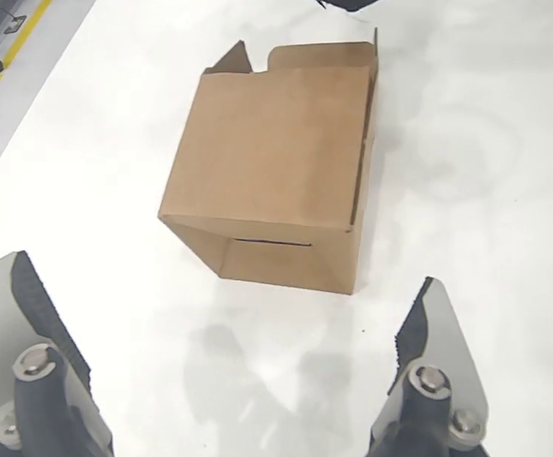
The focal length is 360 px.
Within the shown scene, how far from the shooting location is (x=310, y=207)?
5.44 inches

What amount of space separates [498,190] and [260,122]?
0.14m

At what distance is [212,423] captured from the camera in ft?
0.58

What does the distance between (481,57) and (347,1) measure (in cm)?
13.0

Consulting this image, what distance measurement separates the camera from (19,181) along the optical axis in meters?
0.29

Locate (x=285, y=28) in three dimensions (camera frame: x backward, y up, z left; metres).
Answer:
(-0.306, 0.162, -0.007)

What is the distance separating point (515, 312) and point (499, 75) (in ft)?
0.51

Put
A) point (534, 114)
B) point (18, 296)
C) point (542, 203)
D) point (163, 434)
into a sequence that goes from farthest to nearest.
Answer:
point (534, 114) → point (542, 203) → point (163, 434) → point (18, 296)

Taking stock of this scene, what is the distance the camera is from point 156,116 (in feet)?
0.96

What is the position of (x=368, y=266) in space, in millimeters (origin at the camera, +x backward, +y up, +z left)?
(-204, -22, -51)

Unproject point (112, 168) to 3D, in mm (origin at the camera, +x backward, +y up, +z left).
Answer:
(-278, 48, 131)

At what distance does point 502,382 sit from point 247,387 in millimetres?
123

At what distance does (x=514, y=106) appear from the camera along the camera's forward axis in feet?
0.77

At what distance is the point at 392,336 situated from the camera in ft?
0.61

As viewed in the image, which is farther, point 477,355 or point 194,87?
point 194,87

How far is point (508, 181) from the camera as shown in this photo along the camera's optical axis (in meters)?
0.21

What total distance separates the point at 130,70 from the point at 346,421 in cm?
33.3

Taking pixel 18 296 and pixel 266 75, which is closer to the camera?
pixel 18 296

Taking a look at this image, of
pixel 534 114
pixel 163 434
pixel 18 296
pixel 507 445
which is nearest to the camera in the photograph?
pixel 18 296

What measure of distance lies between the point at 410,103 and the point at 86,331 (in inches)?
10.22

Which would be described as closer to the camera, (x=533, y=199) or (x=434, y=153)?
(x=533, y=199)

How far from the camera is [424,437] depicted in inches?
2.79

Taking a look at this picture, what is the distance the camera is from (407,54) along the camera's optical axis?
0.27 m
